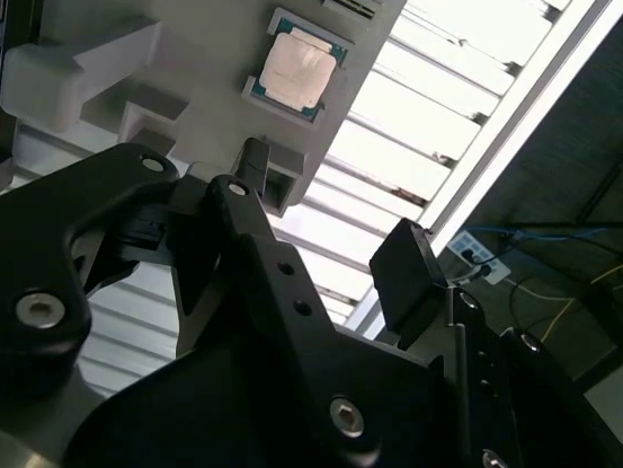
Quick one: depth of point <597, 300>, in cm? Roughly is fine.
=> roughly 141cm
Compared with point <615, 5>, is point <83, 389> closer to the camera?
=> yes
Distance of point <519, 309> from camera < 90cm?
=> no
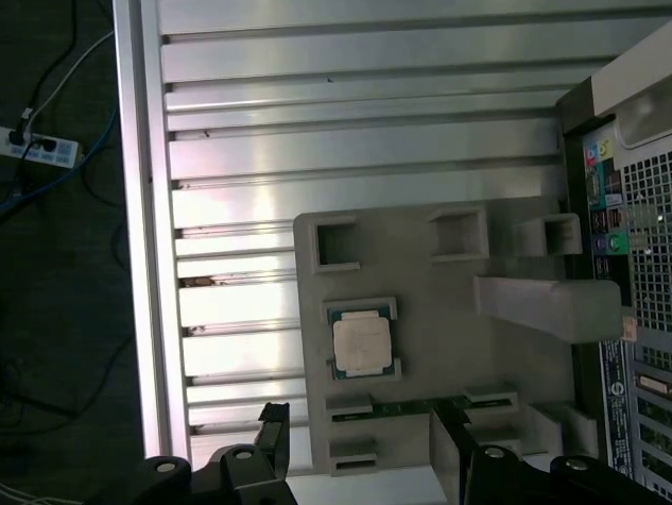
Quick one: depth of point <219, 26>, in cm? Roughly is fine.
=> roughly 34cm
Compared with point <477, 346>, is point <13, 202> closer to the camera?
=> no
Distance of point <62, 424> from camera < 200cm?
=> yes
